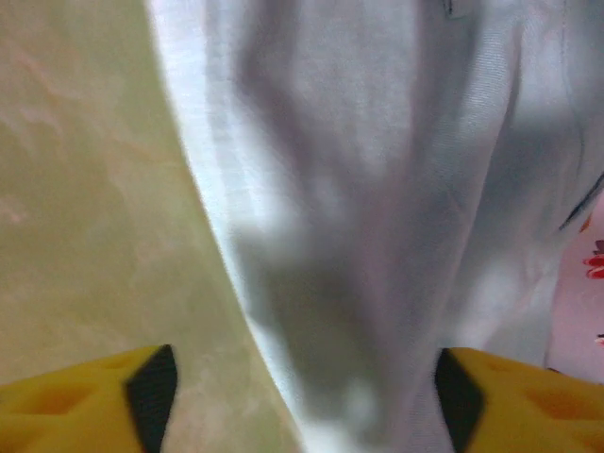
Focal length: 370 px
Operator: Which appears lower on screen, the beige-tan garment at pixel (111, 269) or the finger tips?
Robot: The finger tips.
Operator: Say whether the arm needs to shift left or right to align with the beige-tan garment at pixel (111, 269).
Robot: Left.
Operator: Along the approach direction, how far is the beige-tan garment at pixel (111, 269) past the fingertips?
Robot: 1.5 cm.
